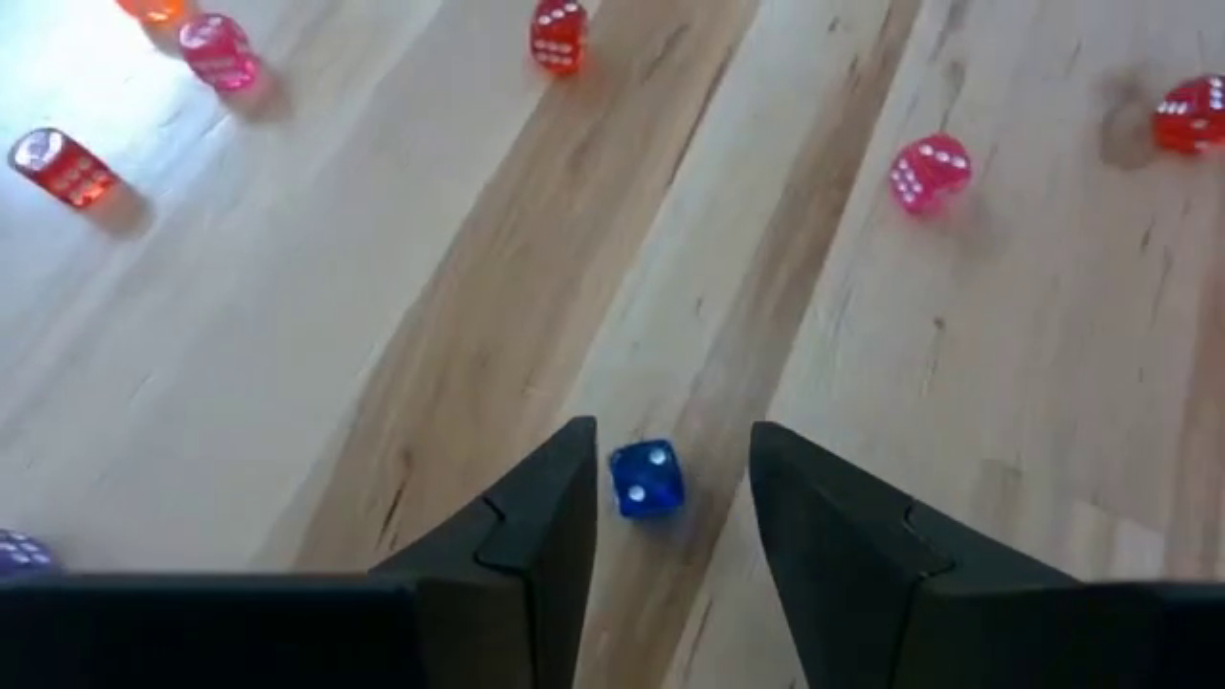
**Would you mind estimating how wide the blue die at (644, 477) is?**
1.4 cm

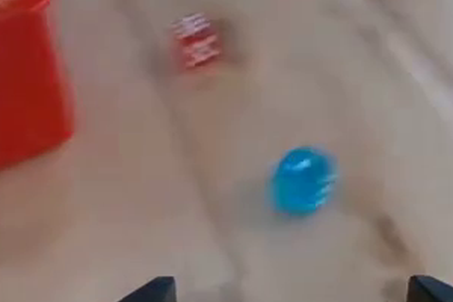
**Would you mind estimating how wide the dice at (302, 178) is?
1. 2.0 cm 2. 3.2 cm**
1

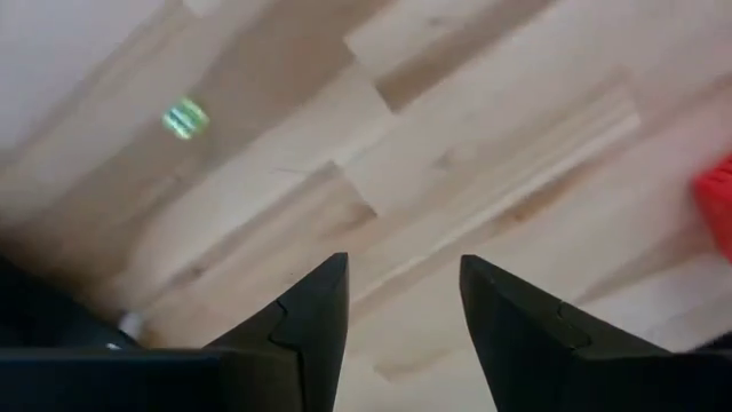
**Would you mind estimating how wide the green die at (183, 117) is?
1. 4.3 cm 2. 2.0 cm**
2

